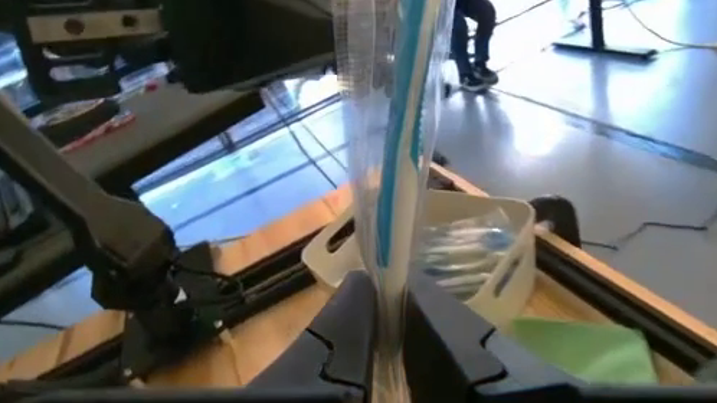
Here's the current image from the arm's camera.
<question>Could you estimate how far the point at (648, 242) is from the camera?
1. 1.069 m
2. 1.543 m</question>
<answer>2</answer>
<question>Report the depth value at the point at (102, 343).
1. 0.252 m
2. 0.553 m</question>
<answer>2</answer>
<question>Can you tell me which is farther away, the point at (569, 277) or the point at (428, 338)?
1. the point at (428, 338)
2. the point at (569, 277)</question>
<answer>2</answer>
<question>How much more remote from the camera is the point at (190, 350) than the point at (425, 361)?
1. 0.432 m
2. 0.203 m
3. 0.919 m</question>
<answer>1</answer>
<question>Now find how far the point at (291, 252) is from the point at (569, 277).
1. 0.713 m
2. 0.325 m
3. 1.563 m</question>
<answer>2</answer>
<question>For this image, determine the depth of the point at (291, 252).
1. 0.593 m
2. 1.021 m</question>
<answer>1</answer>
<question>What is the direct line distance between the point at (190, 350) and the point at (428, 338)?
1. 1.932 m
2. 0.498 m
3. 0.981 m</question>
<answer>2</answer>
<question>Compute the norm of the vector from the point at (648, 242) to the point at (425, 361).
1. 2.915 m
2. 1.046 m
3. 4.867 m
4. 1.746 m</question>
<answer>4</answer>
